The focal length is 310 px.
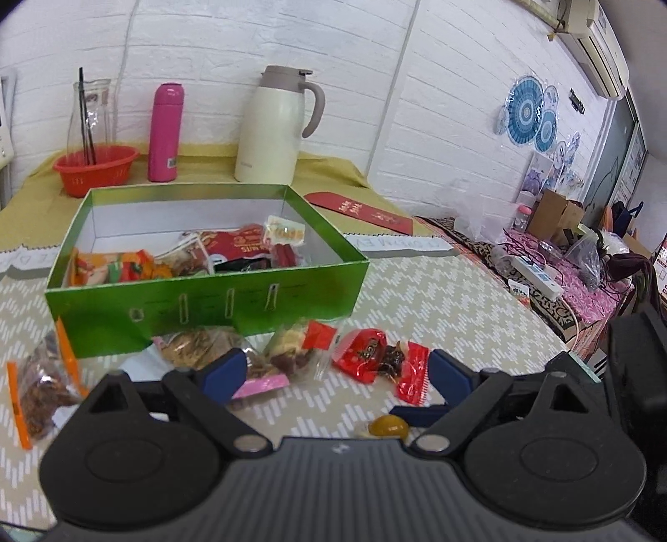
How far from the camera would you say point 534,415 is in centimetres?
6.2

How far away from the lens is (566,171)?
1.398 m

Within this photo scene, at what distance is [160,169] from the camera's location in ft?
1.678

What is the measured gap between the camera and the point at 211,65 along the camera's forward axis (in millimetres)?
507

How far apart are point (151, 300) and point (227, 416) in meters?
0.166

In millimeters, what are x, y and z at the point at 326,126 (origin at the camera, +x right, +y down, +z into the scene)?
(-44, -382, 722)

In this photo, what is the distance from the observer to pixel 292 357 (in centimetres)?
21.8

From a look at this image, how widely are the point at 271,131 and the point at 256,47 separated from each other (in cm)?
22.5

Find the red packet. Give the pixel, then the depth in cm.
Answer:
(367, 358), 26.8 cm

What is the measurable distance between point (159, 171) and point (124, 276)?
390 millimetres

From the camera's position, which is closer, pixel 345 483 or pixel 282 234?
pixel 345 483

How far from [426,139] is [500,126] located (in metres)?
0.390

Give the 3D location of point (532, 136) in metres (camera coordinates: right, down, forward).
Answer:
(0.841, -0.629, 1.099)

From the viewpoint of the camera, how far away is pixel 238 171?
0.610 metres

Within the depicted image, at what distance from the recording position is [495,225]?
1.000 metres

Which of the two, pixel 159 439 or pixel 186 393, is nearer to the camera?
pixel 159 439

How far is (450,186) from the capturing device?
41.01 inches

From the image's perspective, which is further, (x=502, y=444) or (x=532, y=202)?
(x=532, y=202)
